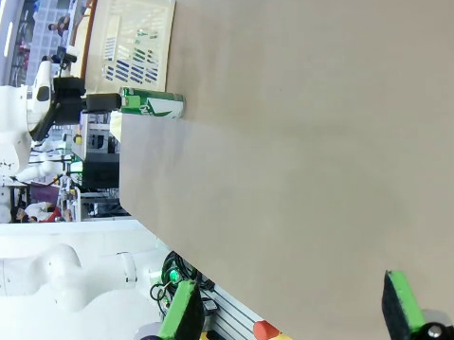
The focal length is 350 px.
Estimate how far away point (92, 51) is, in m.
0.640
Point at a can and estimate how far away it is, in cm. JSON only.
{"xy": [136, 101], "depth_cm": 57.0}
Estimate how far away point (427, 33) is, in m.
0.256
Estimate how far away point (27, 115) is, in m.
0.442
